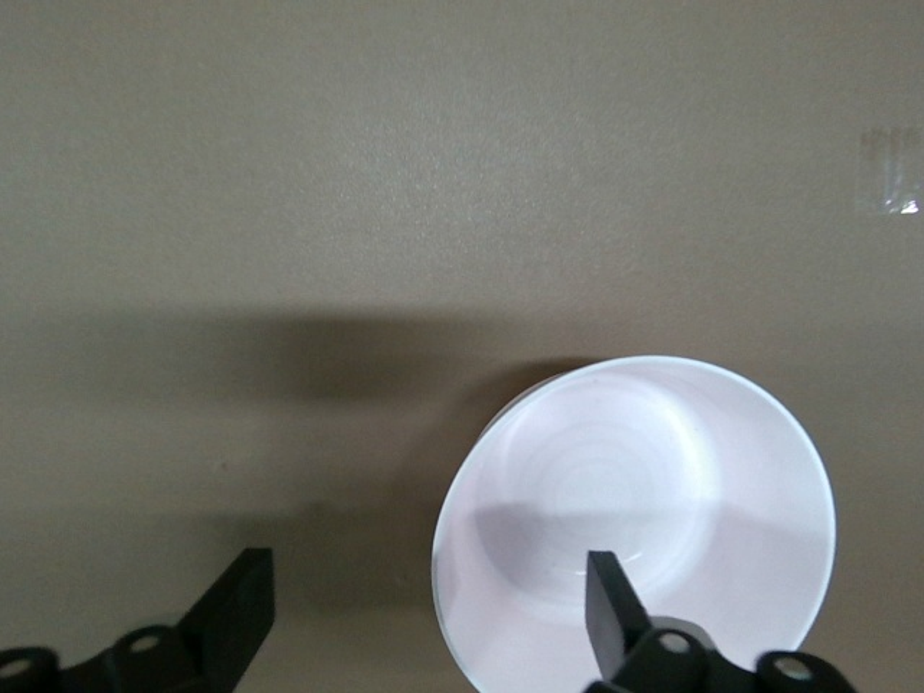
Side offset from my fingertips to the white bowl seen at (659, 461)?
8.0 cm to the right
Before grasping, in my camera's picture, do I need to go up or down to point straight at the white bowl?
up
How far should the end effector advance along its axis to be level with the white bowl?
approximately 3.9 cm
